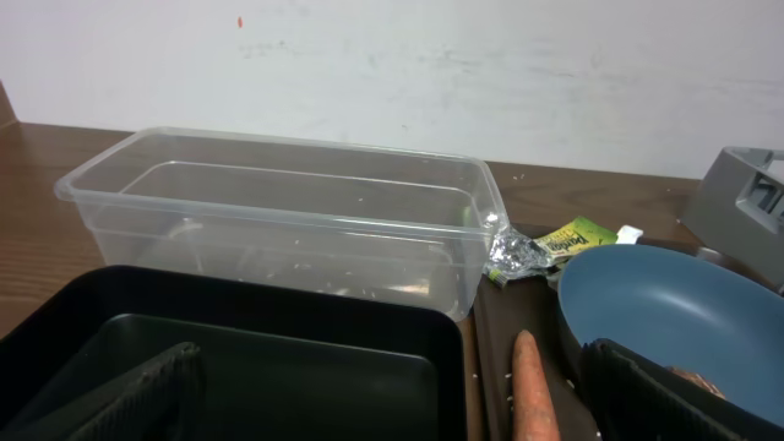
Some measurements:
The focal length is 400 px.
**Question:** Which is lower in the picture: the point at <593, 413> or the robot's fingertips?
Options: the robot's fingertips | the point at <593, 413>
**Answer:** the point at <593, 413>

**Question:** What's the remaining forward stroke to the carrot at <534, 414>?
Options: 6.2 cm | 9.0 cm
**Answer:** 9.0 cm

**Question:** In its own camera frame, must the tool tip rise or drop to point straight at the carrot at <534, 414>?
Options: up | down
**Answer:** down

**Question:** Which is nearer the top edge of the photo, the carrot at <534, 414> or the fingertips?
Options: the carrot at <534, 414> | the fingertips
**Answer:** the fingertips

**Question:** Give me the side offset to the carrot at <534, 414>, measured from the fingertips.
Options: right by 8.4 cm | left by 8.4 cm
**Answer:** right by 8.4 cm

